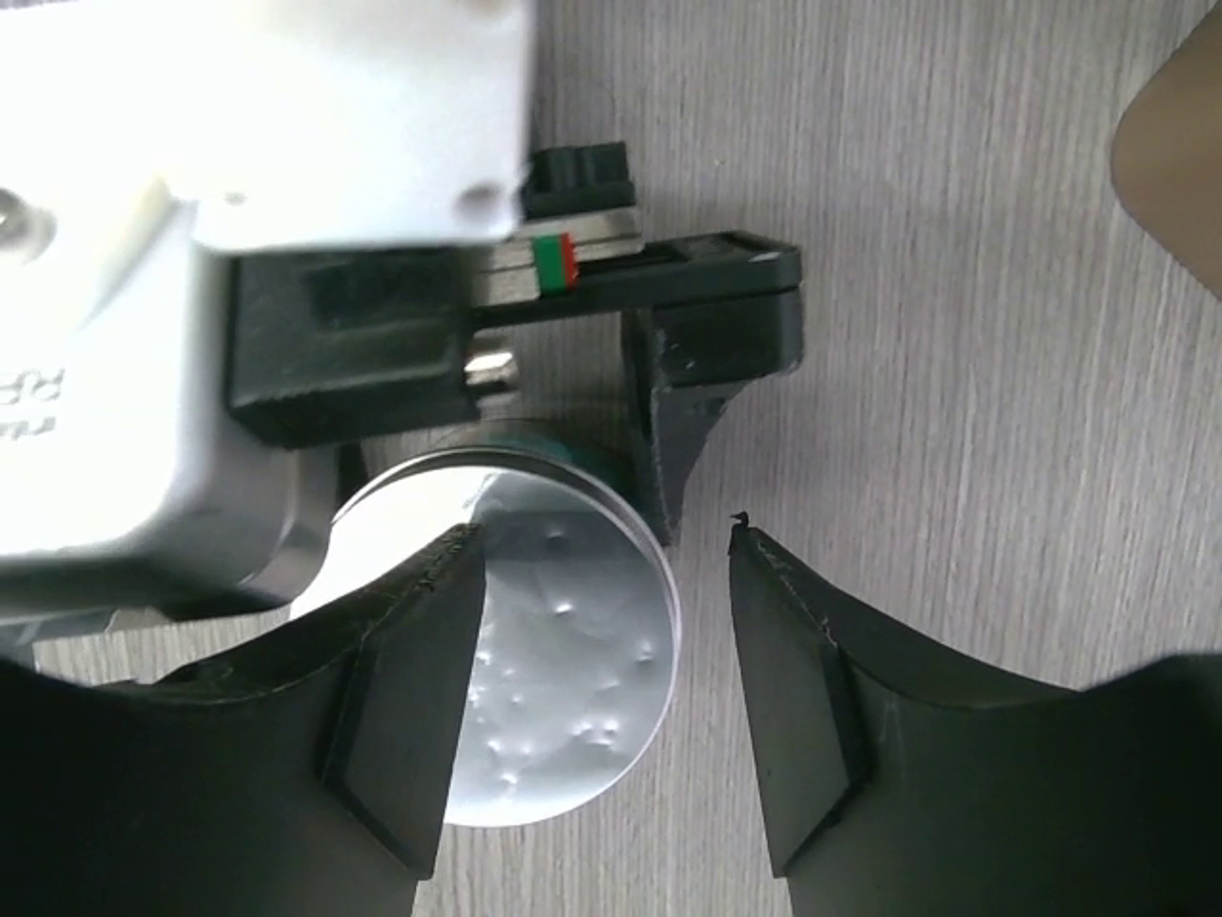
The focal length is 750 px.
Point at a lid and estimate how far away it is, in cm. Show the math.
Position in the image: (564, 660)
Edges: (393, 468), (623, 775)
Apparent size = √((623 - 393)² + (775 - 468)²) = 384 px
Real size ≈ 8.1 cm
Depth = focal length · real size / apparent size = 750 · 8.1 / 384 = 15.8 cm
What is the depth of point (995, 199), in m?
0.203
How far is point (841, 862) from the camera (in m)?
0.076
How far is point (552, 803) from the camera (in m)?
0.162
